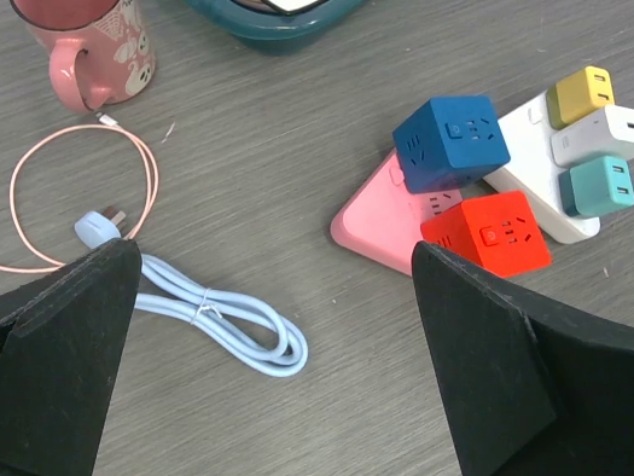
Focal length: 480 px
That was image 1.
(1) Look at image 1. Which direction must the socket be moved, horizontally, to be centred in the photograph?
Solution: Left.
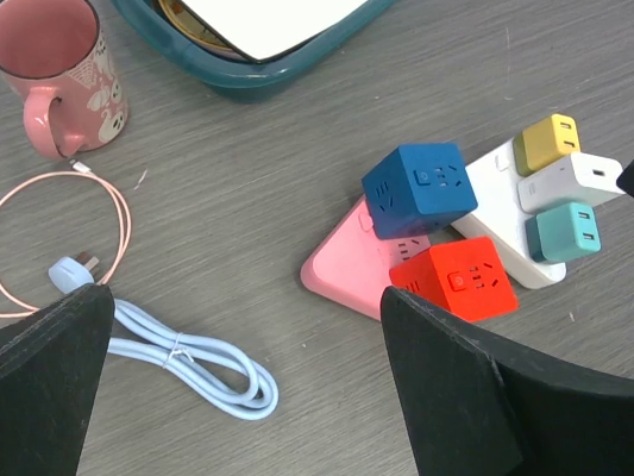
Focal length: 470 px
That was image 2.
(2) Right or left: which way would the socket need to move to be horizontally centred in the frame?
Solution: Left.
